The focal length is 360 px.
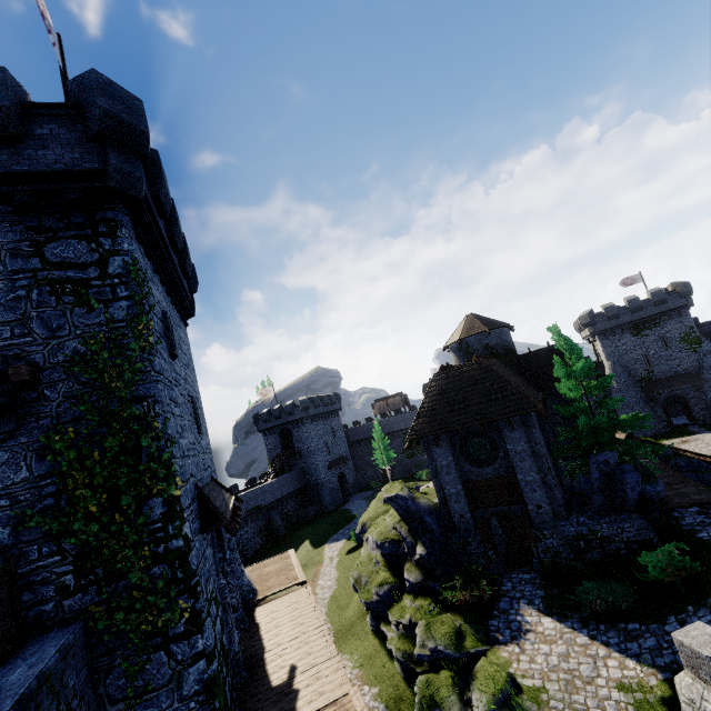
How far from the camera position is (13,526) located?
7363mm

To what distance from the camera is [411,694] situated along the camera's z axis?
1510 centimetres

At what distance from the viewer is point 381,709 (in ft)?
49.6

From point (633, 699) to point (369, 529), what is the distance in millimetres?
15244

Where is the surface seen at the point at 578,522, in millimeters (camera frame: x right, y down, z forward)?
(10319, 7745, 16469)

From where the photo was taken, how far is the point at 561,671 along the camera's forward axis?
39.6ft

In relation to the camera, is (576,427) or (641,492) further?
(576,427)

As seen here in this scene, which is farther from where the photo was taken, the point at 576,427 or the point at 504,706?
the point at 576,427

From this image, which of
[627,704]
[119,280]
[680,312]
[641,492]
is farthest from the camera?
[680,312]

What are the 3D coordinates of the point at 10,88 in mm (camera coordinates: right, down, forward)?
(-8543, -6617, 8805)

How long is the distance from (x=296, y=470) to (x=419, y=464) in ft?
63.5

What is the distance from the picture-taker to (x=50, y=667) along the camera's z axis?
5.83 meters

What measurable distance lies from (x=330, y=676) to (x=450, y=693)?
6.28m

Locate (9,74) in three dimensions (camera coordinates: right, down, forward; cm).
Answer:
(-868, -704, 892)

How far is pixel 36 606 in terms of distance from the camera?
7.31 meters

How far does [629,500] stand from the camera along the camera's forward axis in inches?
607

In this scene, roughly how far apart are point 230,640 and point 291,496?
142 feet

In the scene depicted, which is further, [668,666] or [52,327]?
[668,666]

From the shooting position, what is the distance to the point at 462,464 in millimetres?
19078

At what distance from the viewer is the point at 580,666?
476 inches

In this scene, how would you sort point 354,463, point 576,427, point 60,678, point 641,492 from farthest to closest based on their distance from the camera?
1. point 354,463
2. point 576,427
3. point 641,492
4. point 60,678

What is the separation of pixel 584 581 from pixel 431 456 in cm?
822

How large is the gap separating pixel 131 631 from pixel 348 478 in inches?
2154
